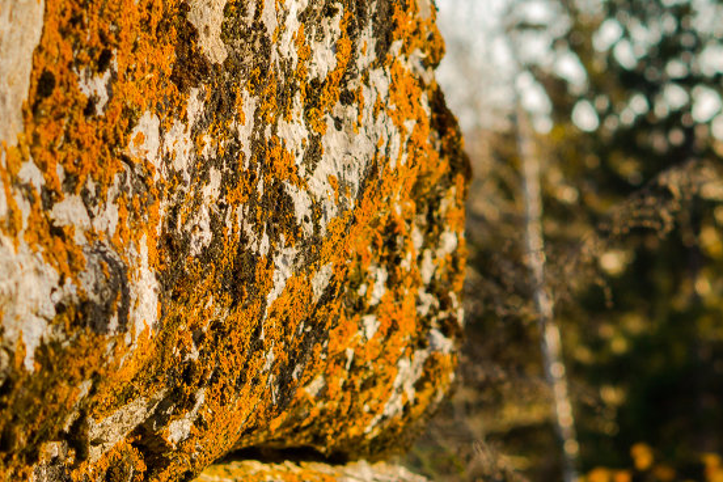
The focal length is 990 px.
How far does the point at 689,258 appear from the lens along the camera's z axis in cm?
1528

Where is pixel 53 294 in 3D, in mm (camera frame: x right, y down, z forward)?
(-488, 84, 1522)

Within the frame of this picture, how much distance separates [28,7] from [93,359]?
589 mm

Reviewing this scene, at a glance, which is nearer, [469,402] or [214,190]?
[214,190]

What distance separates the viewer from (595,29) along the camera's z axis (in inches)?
633

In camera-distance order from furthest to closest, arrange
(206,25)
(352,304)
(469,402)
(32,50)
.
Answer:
(469,402)
(352,304)
(206,25)
(32,50)

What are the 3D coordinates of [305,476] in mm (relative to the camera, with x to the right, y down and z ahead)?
(-171, 703, 2965)

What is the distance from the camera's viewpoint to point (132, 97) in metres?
1.76

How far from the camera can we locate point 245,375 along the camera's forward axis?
2.34m

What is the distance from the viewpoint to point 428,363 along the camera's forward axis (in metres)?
3.36

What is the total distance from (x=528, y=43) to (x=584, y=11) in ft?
9.20

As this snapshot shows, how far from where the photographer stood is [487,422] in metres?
13.7

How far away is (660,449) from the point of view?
1348 cm

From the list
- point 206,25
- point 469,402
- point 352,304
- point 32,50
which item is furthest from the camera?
point 469,402

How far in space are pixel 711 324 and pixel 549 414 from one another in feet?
8.42

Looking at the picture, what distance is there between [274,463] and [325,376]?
352 millimetres

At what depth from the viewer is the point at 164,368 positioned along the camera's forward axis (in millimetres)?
1960

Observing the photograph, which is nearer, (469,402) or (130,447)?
(130,447)

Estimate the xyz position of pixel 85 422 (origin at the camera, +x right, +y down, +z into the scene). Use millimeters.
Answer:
(-502, 330, 1760)

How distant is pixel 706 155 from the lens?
15.6m

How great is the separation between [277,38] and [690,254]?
45.8ft

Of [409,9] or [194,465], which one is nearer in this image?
[194,465]

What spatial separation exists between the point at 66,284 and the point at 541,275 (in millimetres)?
5467
